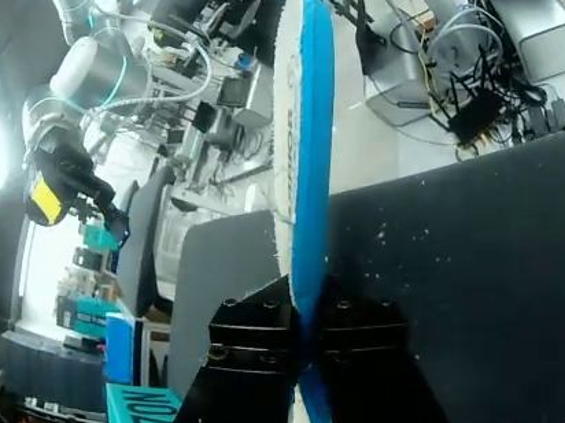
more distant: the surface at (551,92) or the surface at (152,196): surface at (152,196)
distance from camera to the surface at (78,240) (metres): 4.0
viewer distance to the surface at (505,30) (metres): 0.5
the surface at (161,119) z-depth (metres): 3.5
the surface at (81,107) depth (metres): 0.4
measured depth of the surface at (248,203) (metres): 2.0
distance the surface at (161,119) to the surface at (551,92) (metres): 3.9
